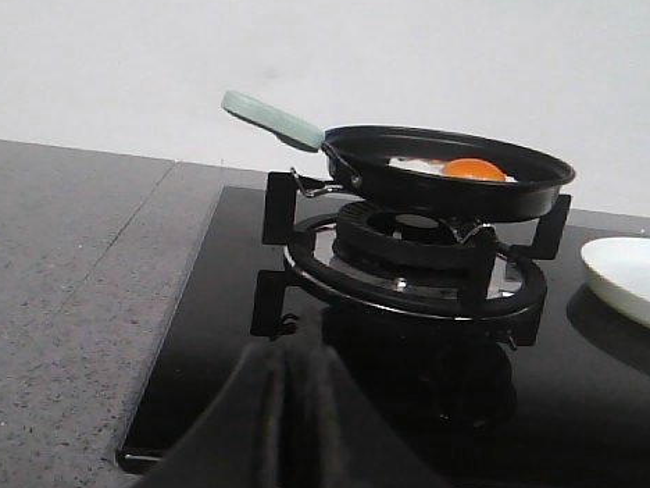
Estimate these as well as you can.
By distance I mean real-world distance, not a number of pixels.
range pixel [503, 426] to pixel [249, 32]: 50.5 cm
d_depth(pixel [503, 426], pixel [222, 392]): 20.5 cm
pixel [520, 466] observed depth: 28.2 cm
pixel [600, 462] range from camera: 29.3 cm
